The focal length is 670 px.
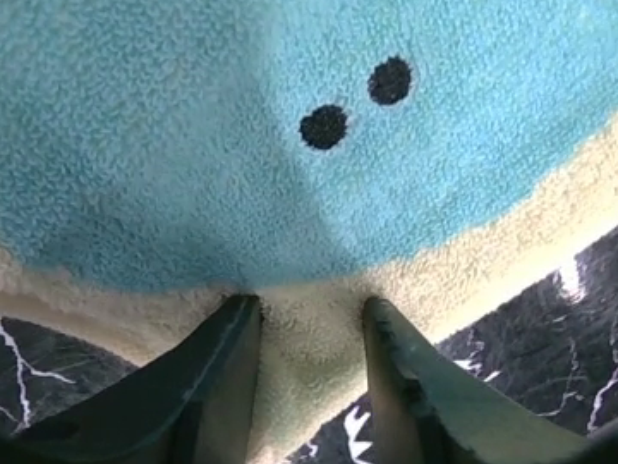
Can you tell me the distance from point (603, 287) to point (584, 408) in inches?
2.24

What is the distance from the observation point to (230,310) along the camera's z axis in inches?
5.17

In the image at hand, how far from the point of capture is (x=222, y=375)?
110mm

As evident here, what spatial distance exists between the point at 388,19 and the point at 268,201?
4.0 centimetres

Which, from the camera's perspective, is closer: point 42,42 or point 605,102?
point 42,42

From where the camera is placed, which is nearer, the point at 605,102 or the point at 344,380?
the point at 605,102

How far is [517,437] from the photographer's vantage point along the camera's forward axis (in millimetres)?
74

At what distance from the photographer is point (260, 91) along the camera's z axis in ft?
0.38

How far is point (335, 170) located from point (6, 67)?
0.06 meters

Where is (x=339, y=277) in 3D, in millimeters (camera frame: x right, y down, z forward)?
(6, 10, 144)

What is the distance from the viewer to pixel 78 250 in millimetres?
123

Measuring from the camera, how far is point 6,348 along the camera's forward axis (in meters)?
0.14

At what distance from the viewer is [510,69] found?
0.420ft

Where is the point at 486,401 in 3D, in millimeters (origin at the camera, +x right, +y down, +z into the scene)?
(24, 22, 89)

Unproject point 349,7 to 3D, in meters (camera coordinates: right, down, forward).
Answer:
(0.007, -0.038, 0.113)

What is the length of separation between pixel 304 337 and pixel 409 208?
0.122 feet

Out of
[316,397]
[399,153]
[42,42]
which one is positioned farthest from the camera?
[316,397]

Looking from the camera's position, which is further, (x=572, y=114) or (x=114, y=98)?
(x=572, y=114)

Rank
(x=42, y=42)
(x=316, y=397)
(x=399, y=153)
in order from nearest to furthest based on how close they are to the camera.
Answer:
(x=42, y=42) < (x=399, y=153) < (x=316, y=397)

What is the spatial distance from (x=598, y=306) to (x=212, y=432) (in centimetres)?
14.3

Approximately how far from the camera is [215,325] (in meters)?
0.12

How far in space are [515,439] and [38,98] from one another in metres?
0.09

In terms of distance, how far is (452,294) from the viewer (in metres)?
0.15
